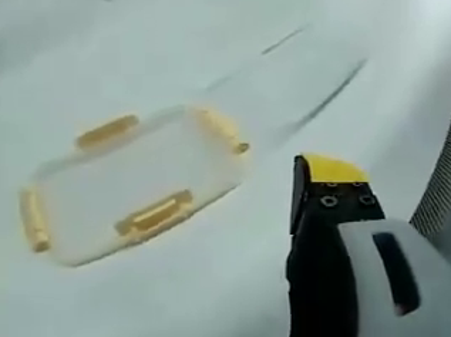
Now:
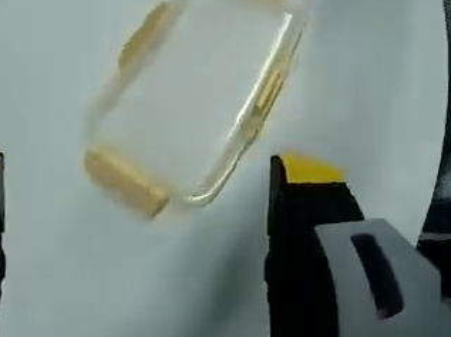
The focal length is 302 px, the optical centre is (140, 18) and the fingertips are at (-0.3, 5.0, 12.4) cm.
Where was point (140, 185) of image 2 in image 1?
[35, 225]
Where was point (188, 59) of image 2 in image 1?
[129, 166]
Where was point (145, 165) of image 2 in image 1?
[52, 218]
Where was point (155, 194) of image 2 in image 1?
[40, 236]
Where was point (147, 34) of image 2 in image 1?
[111, 133]
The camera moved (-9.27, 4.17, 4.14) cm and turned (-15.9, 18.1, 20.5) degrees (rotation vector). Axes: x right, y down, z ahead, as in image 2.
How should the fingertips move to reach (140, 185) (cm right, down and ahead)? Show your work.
Same point in image 1: (35, 225)
Lens distortion: large, but it has little effect on this depth
With the camera's turn undone = (35, 225) rotated by (15.9, -18.1, -20.5) degrees = (9, 175)
Shift in x = 9 − 140 = -131 px
Pixels from centre = 9 − 140 = -131 px
Depth = (focal length × move right − pixels from centre × move ahead) / shift = (302 × (-9.27) − (-131) × 4.14) / (-131) = (-2799.54 − (-542.34)) / (-131) = -2257.2 / (-131) = 17.2 cm
Right of the camera ≈ 0.0 cm
Down from the camera ≈ 10.7 cm
From the fingertips = (right, down, depth) − fingertips = (0.0, 10.7, 17.2) − (-0.3, 5.0, 12.4) = (0.3, 5.7, 4.8) cm
Between the fingers? no
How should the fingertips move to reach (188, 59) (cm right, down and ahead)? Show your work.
Same point in image 1: (129, 166)
Lens distortion: large, but it has little effect on this depth
With the camera's turn undone = (129, 166) rotated by (15.9, -18.1, -20.5) degrees = (73, 88)
Shift in x = 73 − 188 = -115 px
Pixels from centre = 73 − 140 = -67 px
Depth = (focal length × move right − pixels from centre × move ahead) / shift = (302 × (-9.27) − (-67) × 4.14) / (-115) = (-2799.54 − (-277.38)) / (-115) = -2522.16 / (-115) = 21.9 cm
Right of the camera = (x − centre x) × depth / focal length = (188 − 140) × 21.9 / 302 = 3.5 cm
Down from the camera = (y − centre y) × depth / focal length = (59 − 18) × 21.9 / 302 = 3.0 cm
From the fingertips = (right, down, depth) − fingertips = (3.5, 3.0, 21.9) − (-0.3, 5.0, 12.4) = (3.8, -2.0, 9.5) cm
Between the fingers? no
